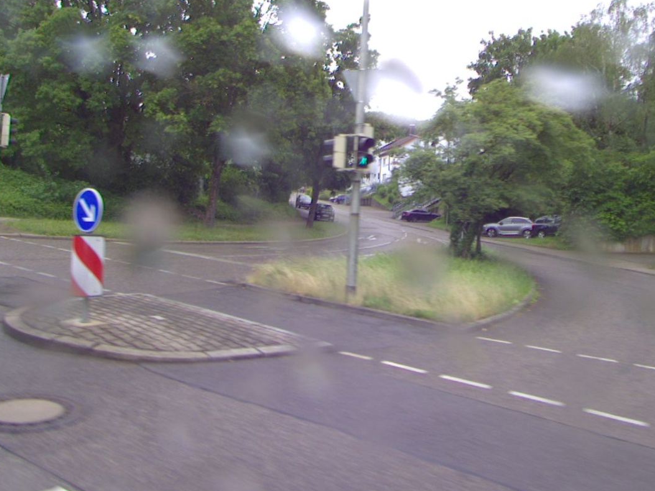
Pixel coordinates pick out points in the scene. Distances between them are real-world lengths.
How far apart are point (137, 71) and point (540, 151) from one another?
1504 cm

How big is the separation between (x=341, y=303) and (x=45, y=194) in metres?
17.7

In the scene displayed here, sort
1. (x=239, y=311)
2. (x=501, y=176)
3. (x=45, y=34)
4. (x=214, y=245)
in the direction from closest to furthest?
(x=239, y=311) → (x=501, y=176) → (x=214, y=245) → (x=45, y=34)

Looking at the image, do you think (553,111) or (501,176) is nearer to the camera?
(553,111)

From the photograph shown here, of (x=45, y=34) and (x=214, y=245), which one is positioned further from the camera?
(x=45, y=34)

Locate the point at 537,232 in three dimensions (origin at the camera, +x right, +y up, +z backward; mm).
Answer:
(14352, 898, -41209)

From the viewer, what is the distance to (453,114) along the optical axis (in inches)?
694

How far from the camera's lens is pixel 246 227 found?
107 feet

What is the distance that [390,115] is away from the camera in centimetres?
3867

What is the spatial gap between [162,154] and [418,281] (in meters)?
22.6

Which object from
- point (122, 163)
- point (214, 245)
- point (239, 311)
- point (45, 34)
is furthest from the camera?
point (122, 163)

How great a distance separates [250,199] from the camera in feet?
138

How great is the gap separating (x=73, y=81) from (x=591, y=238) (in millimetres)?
28240

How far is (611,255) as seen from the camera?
108 ft

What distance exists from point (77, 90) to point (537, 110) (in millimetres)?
18597

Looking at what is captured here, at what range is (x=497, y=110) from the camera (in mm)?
17621

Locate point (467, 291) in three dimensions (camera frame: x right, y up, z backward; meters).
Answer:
(2.60, -0.81, -11.28)

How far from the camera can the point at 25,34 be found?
23.7 m

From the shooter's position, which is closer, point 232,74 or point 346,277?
point 346,277

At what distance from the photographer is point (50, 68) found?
2374cm

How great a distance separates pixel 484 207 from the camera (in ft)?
61.1

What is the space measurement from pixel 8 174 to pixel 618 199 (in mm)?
30822

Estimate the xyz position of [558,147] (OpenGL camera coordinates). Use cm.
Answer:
(751, 306, -1953)
